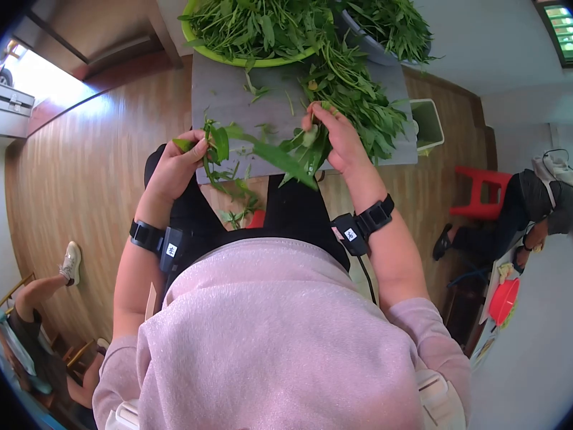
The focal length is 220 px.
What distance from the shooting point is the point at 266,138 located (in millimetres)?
446

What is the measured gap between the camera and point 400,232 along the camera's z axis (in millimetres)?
309

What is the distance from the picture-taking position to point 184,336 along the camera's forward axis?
6.15 inches

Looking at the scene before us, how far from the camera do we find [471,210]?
1.055 meters

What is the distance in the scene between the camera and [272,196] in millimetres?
520

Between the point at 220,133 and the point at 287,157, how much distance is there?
3.54 inches

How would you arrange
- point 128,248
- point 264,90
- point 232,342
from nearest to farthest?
point 232,342, point 128,248, point 264,90

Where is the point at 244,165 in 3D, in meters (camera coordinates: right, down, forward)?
(-0.087, -0.100, 0.439)

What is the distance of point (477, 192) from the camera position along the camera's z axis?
1.040 m

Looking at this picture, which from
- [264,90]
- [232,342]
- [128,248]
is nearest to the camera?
[232,342]

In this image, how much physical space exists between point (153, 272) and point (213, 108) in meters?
0.340

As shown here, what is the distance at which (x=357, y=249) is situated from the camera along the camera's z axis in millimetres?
327

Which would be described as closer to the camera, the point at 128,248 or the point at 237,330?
the point at 237,330

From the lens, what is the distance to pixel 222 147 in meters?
0.227

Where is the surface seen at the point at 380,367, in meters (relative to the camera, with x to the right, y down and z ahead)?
(0.083, 0.140, 0.152)

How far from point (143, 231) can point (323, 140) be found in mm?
308

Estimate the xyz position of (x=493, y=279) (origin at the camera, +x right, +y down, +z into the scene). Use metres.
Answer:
(1.203, 0.392, 0.815)

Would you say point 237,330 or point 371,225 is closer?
point 237,330

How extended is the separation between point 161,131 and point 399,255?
0.970 meters

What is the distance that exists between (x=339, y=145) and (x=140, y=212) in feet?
1.035

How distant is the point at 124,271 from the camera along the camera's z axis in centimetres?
25.3

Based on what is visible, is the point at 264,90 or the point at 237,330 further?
the point at 264,90

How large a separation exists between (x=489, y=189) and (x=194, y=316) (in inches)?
61.97
